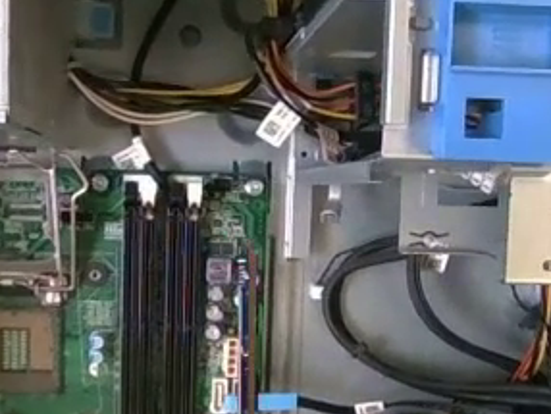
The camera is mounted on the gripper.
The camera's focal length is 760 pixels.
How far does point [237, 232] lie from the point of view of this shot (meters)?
Approx. 0.36 m

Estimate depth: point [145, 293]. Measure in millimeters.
Approx. 348 mm

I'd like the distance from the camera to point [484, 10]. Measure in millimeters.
Approx. 218 mm

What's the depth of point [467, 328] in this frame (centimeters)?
Approx. 39 cm

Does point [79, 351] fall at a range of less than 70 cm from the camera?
Yep

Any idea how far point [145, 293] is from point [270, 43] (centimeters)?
Approx. 13 cm

